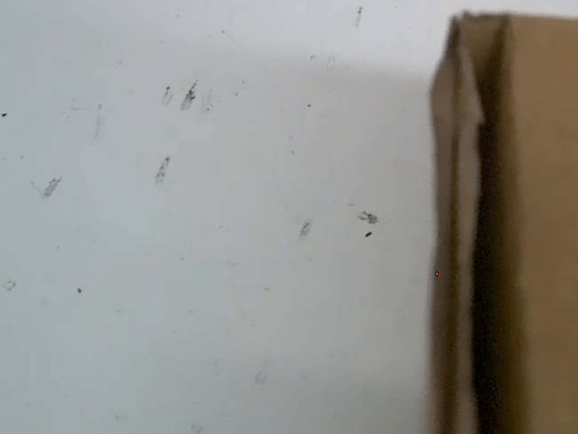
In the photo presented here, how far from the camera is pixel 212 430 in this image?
0.204 meters

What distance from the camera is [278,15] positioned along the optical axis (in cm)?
30.0

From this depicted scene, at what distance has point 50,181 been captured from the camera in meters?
0.263

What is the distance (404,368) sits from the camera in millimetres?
202

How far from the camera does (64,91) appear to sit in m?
0.288

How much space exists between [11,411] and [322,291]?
97mm

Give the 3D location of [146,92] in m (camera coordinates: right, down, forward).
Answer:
(-0.058, -0.053, 0.282)

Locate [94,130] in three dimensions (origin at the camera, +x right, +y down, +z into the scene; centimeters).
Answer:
(-7.6, -3.5, 27.4)

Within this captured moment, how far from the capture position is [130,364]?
0.219m

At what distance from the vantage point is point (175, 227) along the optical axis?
0.244m

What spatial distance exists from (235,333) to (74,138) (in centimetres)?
11.0

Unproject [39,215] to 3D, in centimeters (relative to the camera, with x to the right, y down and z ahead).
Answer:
(-8.7, -0.3, 25.5)

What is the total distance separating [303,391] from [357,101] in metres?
0.119

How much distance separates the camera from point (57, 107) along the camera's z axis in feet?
0.930

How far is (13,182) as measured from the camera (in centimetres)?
26.5
